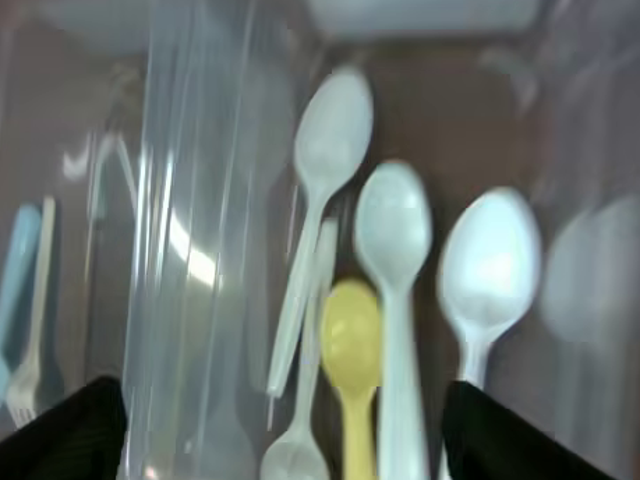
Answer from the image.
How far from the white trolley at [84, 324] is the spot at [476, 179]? not found
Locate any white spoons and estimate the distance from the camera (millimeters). [392, 222], 215 millimetres
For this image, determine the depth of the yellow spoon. 213 millimetres
